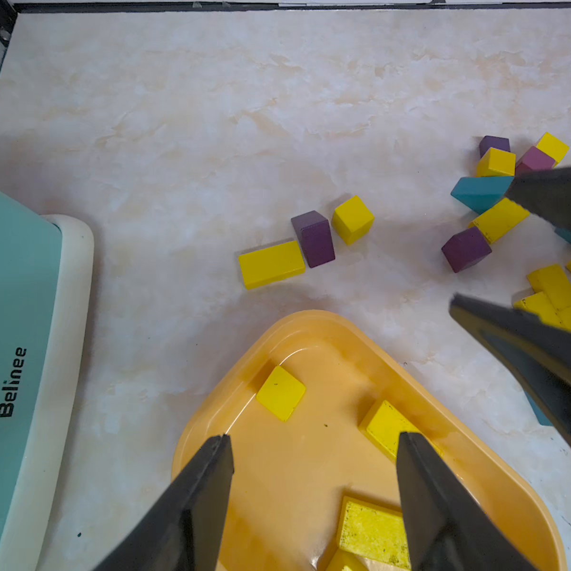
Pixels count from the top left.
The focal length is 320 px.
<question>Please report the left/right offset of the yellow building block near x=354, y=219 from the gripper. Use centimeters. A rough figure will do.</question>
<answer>4 centimeters right, approximately.</answer>
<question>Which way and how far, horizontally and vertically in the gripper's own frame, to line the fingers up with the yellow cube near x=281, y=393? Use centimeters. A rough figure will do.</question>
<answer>The gripper should go 2 centimeters left and 10 centimeters down.</answer>
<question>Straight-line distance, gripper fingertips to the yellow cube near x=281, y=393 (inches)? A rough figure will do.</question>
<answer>My estimate: 6 inches.</answer>
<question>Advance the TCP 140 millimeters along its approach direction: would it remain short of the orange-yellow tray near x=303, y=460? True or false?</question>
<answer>False</answer>
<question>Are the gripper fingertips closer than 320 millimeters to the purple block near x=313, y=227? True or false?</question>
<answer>True</answer>
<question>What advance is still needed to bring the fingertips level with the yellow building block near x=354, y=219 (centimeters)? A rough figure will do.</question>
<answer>Approx. 24 centimeters.</answer>
